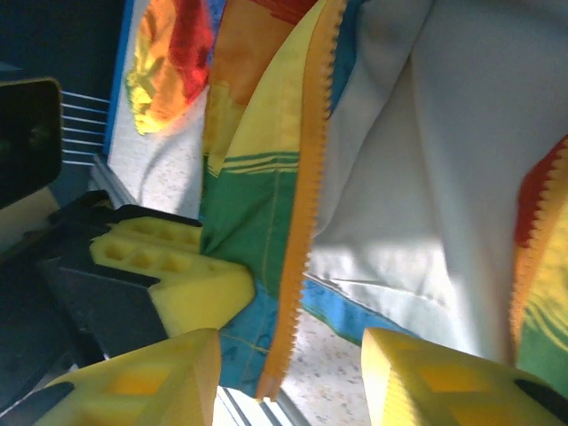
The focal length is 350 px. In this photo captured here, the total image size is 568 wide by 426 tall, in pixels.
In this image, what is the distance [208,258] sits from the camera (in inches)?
5.29

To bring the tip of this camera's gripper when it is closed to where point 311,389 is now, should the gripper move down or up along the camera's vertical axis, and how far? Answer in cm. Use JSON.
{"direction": "down", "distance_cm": 7.9}

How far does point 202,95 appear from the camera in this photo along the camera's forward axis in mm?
332

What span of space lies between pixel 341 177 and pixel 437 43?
0.081 meters

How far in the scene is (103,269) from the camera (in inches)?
4.80

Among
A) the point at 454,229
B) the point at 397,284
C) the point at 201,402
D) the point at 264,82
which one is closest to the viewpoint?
the point at 201,402

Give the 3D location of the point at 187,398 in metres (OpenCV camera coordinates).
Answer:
(-0.019, 0.035, 0.066)

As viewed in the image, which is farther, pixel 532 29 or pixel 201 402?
pixel 532 29

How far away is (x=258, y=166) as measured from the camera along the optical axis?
122 millimetres

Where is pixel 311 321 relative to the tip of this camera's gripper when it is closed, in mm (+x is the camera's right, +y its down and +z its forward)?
(15, 34, 134)

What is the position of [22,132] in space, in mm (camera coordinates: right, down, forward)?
(-94, -30, 123)

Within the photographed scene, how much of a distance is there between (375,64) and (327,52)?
85 mm

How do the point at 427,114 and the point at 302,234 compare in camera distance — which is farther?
the point at 427,114

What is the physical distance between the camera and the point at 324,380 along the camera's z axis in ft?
0.716

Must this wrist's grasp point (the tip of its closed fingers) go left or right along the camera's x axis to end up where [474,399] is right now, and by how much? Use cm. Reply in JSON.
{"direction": "right", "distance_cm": 3.0}

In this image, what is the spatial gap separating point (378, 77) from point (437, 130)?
43 mm

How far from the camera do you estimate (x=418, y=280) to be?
0.173 metres

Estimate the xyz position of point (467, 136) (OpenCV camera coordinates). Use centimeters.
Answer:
(8.1, -3.6, 15.5)

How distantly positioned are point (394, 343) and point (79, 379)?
0.065 m

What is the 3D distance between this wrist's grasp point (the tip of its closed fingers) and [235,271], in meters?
0.045

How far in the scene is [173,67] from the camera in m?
0.366

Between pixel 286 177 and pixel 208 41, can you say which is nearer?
pixel 286 177

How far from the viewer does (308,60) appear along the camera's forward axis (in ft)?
0.355

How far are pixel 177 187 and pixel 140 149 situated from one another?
0.384ft

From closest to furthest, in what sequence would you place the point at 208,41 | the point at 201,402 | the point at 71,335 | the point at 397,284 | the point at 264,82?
1. the point at 201,402
2. the point at 264,82
3. the point at 71,335
4. the point at 397,284
5. the point at 208,41

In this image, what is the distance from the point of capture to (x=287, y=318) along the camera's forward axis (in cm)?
12.9

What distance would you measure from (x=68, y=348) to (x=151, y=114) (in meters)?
0.309
